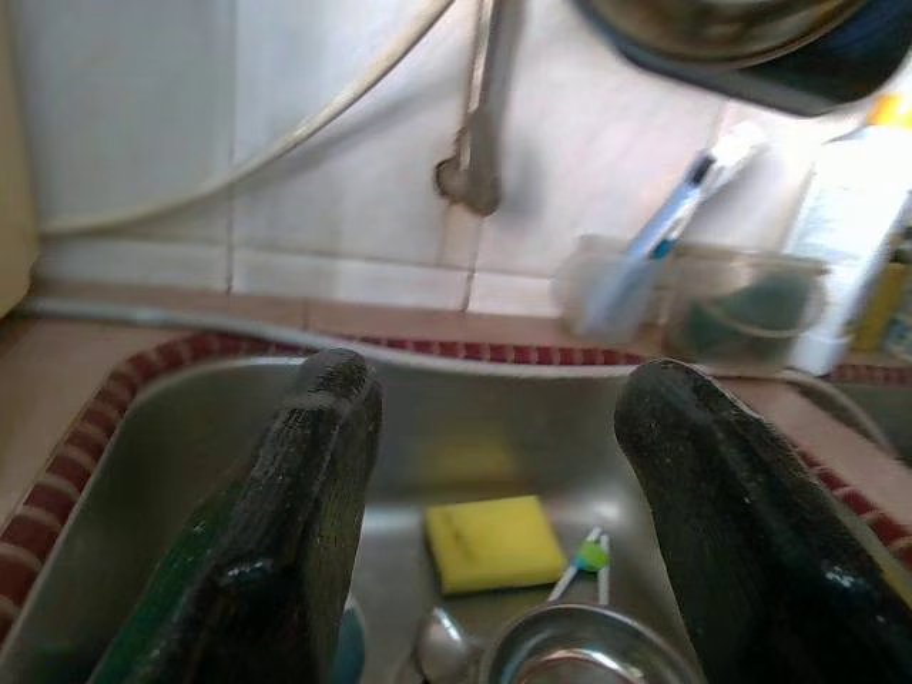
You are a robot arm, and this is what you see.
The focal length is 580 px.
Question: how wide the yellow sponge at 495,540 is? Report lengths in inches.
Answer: Close to 3.9 in.

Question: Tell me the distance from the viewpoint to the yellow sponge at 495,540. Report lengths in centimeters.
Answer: The yellow sponge at 495,540 sits about 43.1 cm away.

